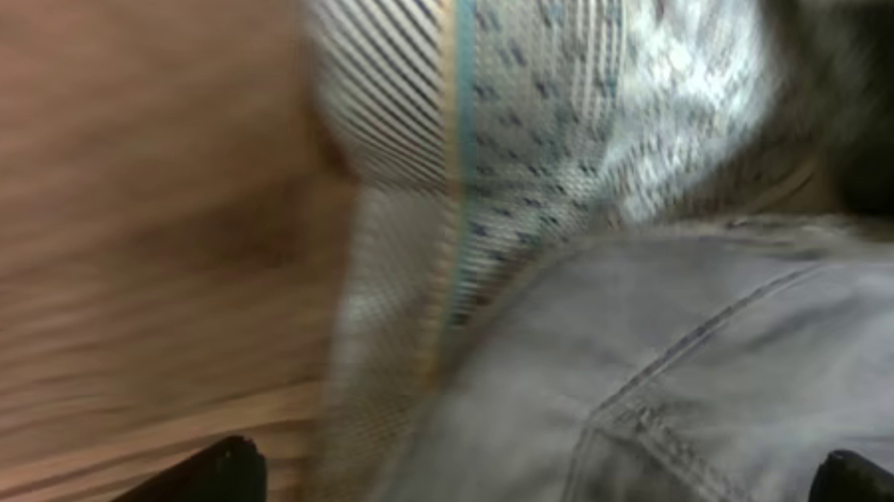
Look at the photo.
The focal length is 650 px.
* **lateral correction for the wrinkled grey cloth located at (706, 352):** right
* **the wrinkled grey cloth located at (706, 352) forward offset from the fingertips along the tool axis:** 5 centimetres
